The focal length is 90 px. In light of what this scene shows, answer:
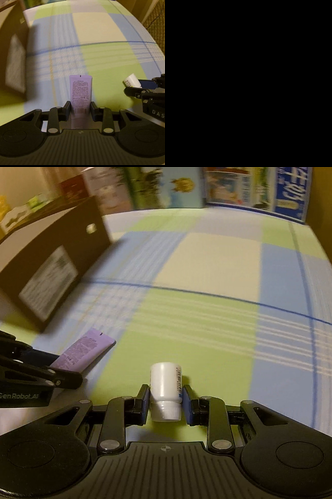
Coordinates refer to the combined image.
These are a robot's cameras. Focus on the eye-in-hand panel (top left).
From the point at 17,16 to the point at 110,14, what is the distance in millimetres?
330

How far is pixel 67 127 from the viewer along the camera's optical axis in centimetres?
14.9

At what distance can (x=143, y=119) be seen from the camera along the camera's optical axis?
2.62 inches

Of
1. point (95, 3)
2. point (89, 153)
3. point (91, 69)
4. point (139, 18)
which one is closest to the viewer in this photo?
point (89, 153)

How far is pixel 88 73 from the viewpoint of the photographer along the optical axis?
196mm

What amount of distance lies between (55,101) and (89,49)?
0.467 feet

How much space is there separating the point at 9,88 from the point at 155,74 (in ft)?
1.090

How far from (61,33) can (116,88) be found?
0.670ft

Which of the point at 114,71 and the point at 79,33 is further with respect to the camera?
the point at 79,33

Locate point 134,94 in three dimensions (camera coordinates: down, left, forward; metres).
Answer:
(0.022, -0.096, 0.155)

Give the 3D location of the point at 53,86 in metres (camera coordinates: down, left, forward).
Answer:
(0.008, 0.056, 0.180)

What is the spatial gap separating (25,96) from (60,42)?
0.156 m

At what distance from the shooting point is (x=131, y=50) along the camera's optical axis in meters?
0.231

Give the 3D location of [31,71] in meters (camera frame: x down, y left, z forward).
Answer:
(-0.024, 0.114, 0.188)

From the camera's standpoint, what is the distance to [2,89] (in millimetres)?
88

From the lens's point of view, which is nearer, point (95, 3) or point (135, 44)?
point (135, 44)

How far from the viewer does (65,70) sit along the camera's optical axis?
0.194 m

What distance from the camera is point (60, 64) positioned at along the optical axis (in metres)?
0.199

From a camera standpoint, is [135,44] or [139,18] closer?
[135,44]

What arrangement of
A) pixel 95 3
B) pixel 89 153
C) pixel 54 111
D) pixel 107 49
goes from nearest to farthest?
pixel 89 153 < pixel 54 111 < pixel 107 49 < pixel 95 3

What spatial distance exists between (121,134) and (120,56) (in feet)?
0.672

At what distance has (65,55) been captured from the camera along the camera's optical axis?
20.8cm

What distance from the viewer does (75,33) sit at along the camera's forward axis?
23.6 cm
